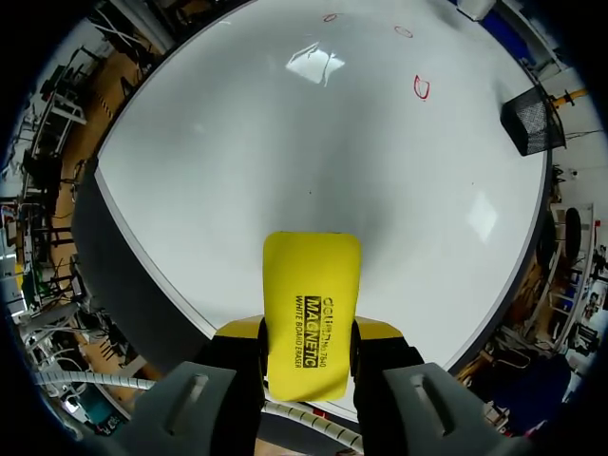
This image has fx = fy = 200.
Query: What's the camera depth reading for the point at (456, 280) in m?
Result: About 0.166 meters
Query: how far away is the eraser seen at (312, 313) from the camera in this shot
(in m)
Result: About 0.086 meters
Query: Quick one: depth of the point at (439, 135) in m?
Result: About 0.157 meters
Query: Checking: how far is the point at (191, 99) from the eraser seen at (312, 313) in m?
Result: About 0.236 meters
